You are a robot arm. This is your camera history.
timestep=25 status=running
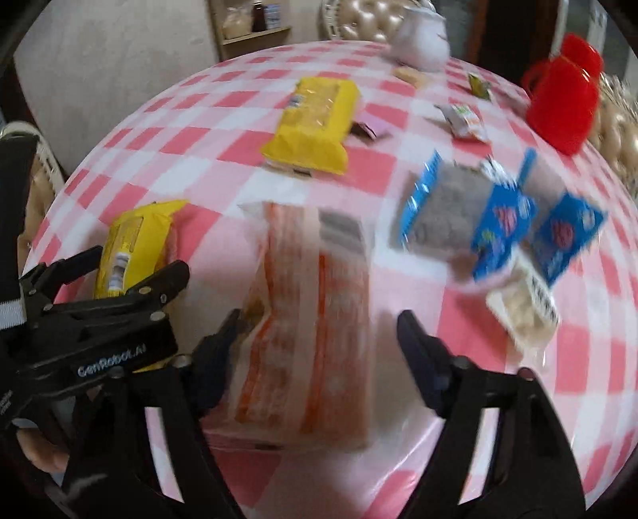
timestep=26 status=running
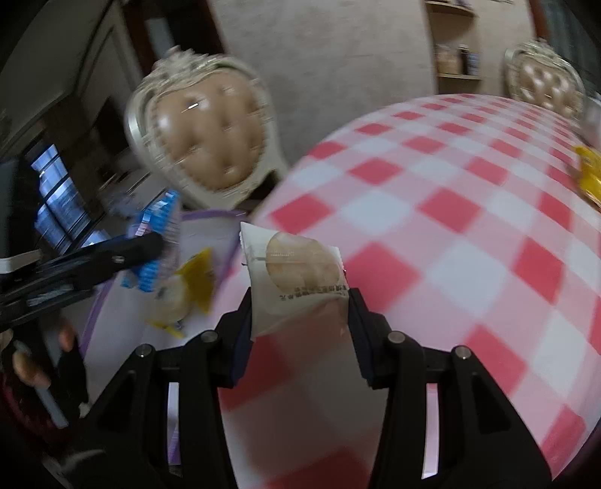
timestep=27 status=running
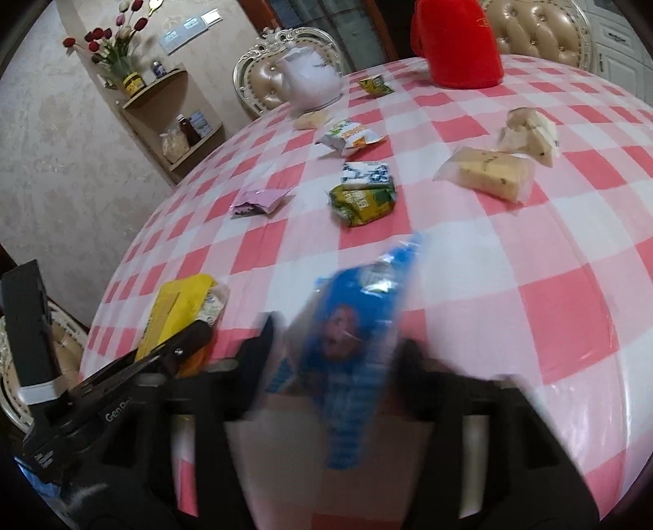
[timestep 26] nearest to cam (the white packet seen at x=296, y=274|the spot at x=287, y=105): the white packet seen at x=296, y=274
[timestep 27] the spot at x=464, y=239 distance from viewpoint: 142 mm
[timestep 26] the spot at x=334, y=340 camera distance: 136 mm
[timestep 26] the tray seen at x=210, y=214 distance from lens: 303 mm
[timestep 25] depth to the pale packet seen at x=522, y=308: 114 mm
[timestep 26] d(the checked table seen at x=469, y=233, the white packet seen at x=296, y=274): 155 mm
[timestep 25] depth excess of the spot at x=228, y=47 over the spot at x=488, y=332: 523 mm
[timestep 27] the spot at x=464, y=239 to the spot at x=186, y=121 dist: 1132 mm
